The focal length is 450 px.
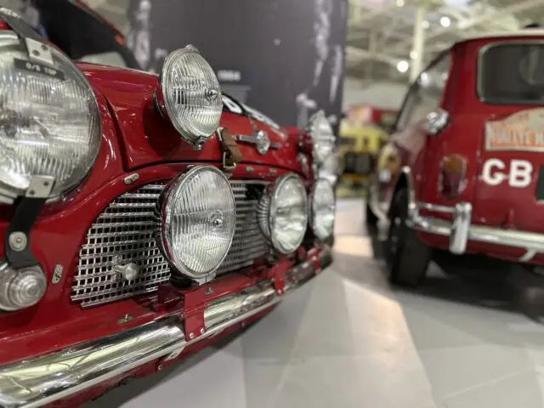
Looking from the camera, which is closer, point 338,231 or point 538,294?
point 538,294

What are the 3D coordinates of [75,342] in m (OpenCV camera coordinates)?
(-0.44, 0.31, 0.99)

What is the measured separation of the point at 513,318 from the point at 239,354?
151 cm

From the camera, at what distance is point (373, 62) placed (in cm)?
1582

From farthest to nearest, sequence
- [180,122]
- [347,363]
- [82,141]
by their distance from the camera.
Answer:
[347,363] > [180,122] > [82,141]

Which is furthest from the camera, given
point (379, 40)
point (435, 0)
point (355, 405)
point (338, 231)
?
point (379, 40)

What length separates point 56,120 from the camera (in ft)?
2.96

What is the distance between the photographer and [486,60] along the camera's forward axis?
237 centimetres

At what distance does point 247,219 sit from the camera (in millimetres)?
1698

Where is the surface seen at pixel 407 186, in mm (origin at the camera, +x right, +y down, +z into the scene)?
(820, -105, 2697)

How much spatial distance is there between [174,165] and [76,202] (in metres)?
0.30

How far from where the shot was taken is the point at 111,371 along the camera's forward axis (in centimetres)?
101

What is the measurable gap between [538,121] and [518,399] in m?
1.33

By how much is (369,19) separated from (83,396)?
1177 centimetres

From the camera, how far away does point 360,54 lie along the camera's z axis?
45.6ft

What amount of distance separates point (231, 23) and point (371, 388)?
297 centimetres

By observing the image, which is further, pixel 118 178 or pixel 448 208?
pixel 448 208

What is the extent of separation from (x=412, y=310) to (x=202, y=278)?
151 centimetres

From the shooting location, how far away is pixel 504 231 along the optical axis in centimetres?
215

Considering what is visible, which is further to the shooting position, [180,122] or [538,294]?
[538,294]

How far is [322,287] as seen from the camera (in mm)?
2717

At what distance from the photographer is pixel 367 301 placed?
98.8 inches

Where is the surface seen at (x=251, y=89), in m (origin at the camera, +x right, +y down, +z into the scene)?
(-0.17, -0.93, 3.64)
